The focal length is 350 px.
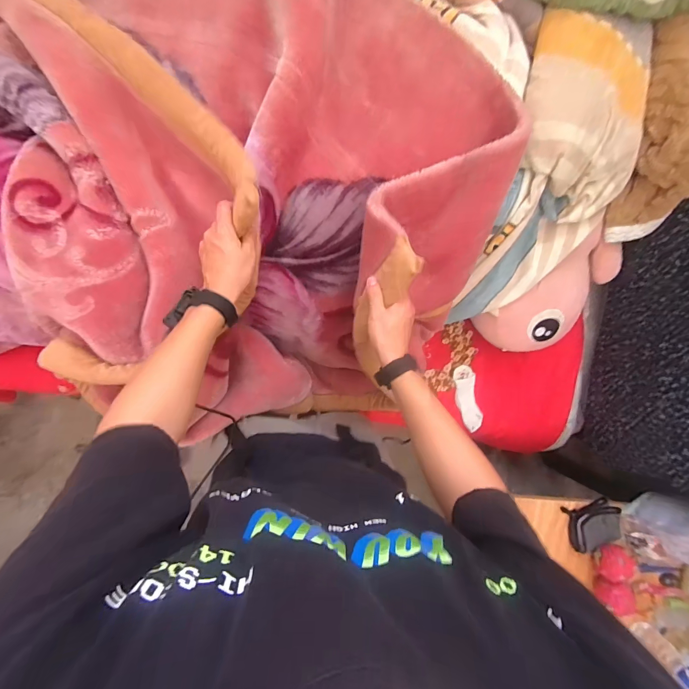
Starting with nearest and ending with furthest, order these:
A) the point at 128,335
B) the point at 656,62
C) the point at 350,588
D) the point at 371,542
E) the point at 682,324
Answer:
the point at 350,588, the point at 371,542, the point at 128,335, the point at 656,62, the point at 682,324

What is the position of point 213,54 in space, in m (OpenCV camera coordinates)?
(-0.205, -0.454, 0.546)

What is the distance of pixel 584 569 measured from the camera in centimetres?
85.0

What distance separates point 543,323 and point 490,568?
0.698 m

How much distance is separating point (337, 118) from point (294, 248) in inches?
8.30

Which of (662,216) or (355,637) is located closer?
(355,637)

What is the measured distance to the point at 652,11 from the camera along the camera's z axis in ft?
1.931

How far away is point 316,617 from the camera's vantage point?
0.201 metres

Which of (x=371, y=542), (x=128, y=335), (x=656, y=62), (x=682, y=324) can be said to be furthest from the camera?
(x=682, y=324)

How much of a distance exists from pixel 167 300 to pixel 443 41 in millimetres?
581

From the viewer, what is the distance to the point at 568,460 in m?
1.360

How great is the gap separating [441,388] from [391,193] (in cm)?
60.7

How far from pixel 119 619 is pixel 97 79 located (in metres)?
0.700

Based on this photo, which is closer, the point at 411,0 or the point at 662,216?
the point at 411,0

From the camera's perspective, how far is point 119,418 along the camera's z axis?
0.370 m

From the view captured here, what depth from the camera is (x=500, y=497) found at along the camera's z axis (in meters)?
0.418

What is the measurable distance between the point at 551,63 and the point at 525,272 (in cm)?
37.0

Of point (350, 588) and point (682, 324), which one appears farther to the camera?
point (682, 324)

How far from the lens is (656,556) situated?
0.852 m

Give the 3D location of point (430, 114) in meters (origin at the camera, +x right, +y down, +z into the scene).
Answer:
(0.130, -0.350, 0.530)

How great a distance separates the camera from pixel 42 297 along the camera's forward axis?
53.1cm

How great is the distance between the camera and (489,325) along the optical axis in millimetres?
875

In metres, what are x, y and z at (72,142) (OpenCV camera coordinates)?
(-0.413, -0.307, 0.529)
